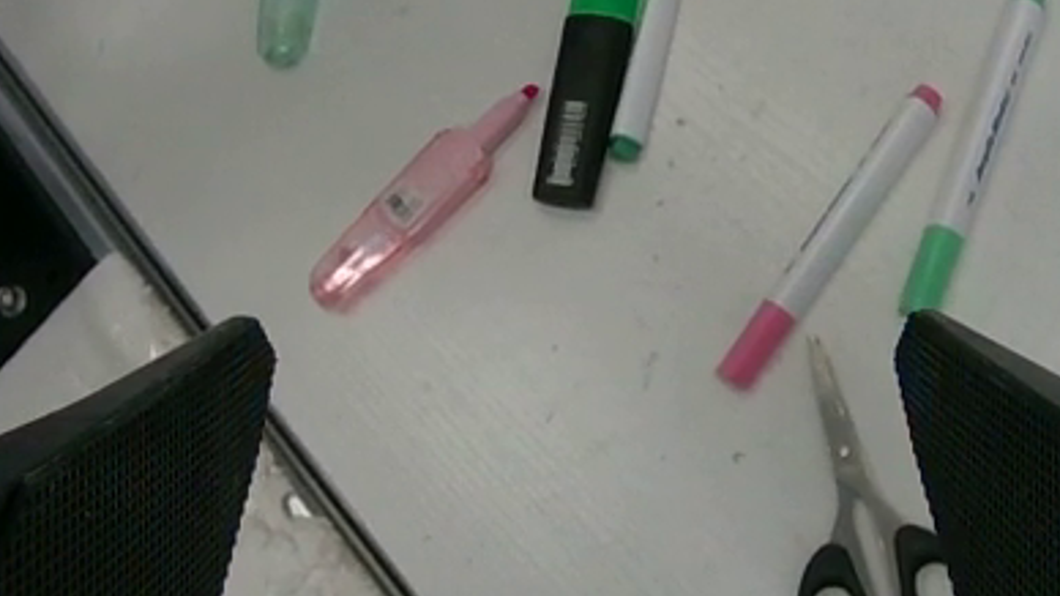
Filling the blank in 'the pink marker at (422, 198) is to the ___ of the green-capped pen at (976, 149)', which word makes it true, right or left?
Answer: left
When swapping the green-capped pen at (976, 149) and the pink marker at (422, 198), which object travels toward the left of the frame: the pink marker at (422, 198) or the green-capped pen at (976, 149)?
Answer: the green-capped pen
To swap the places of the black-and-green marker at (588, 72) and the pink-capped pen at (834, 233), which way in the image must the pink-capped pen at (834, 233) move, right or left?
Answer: left
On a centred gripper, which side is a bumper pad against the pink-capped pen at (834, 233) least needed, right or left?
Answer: left
